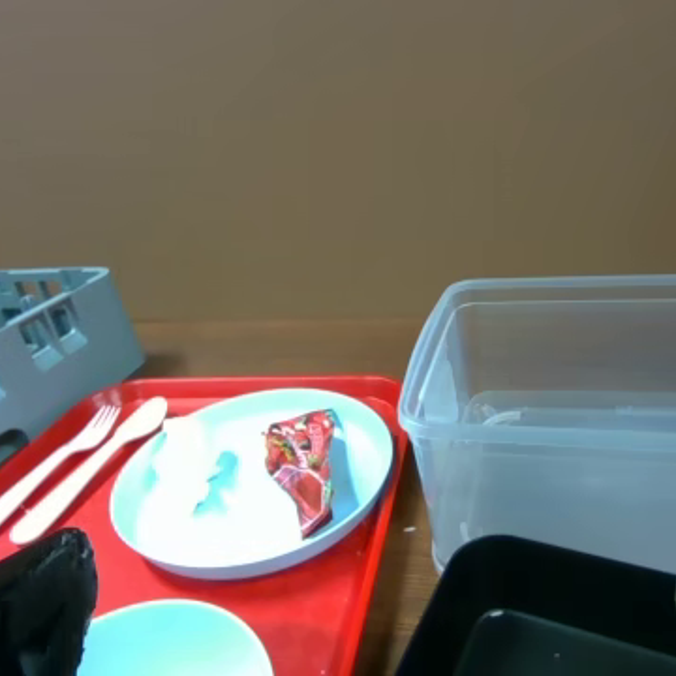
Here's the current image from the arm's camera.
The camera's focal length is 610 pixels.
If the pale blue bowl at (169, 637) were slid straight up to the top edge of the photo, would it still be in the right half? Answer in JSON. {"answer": "no"}
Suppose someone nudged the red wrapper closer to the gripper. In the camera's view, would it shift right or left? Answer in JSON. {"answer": "right"}
